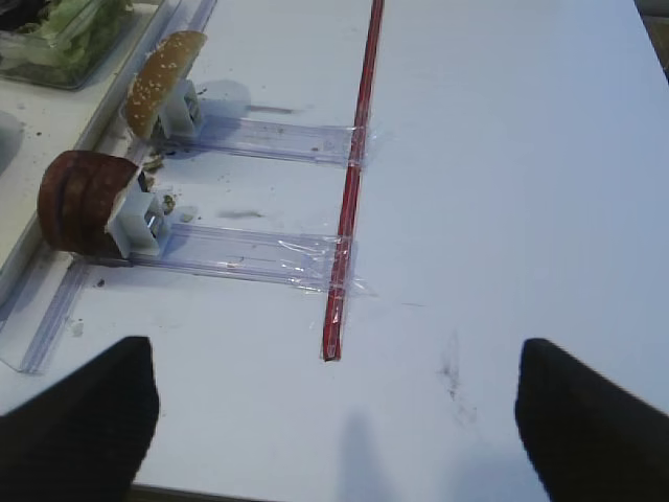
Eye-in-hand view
How much space is there between your fingertips and the red strip at pixel (350, 188)? No need to be exact. Reply in plain English.
The distance from the fingertips to the red strip at pixel (350, 188) is 26 centimetres.

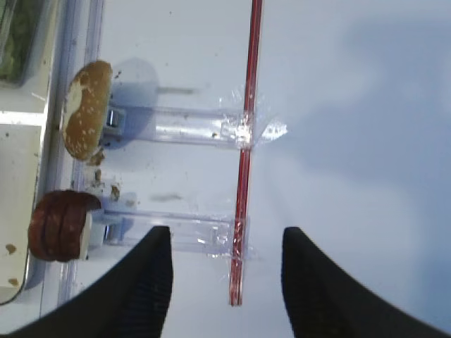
How much space is there between your fingertips and the patties at pixel (60, 224)? No need to be exact. Reply in plain English.
The distance from the fingertips to the patties at pixel (60, 224) is 22 centimetres.

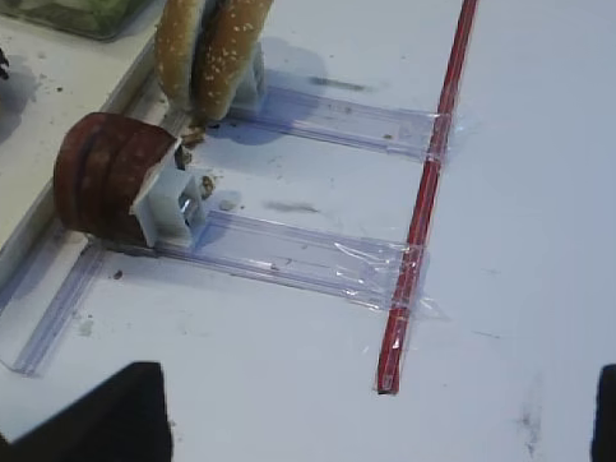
How much space is there between your fingertips and the patty at pixel (106, 175)? No need to be exact. Reply in plain English.
The distance from the fingertips to the patty at pixel (106, 175) is 23 centimetres.

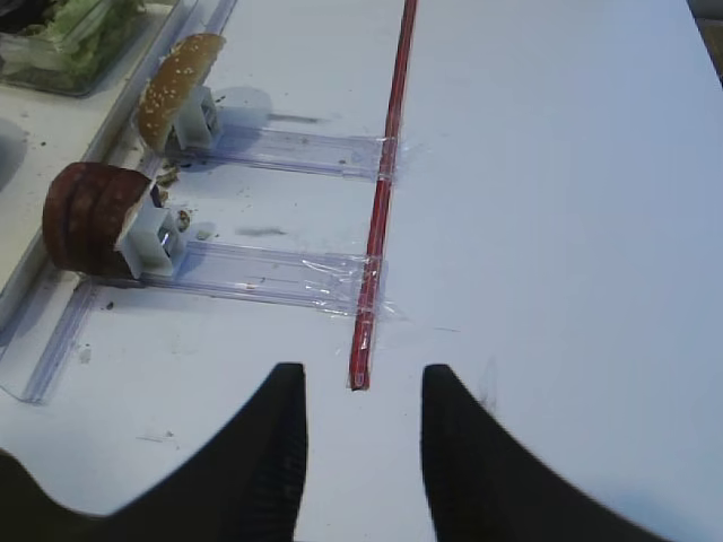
How much space is there between your fingertips and the red strip at pixel (377, 215)? No need to be exact. Reply in plain English.
The distance from the fingertips to the red strip at pixel (377, 215) is 26 centimetres.

